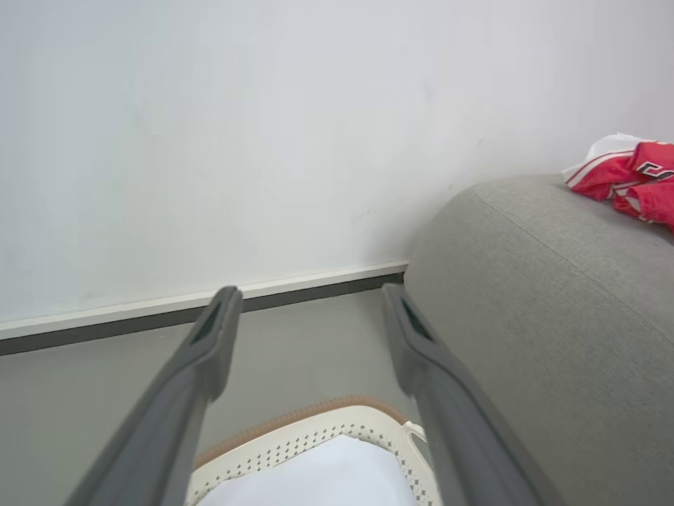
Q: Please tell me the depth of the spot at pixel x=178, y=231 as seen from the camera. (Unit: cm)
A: The estimated depth of the spot at pixel x=178, y=231 from the camera is 52.7 cm.
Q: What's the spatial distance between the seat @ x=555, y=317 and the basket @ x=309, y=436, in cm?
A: Measured point to point, the seat @ x=555, y=317 and the basket @ x=309, y=436 are 33.2 cm apart.
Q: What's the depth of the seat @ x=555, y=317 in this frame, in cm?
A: The seat @ x=555, y=317 has a depth from the camera of 42.4 cm.
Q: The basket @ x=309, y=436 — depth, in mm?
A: Seen from the camera, the basket @ x=309, y=436 lies at a depth of 422 mm.
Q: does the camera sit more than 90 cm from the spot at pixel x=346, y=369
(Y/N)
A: N
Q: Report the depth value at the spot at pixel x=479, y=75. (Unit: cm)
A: The spot at pixel x=479, y=75 lies at roughly 59.9 cm from the camera.
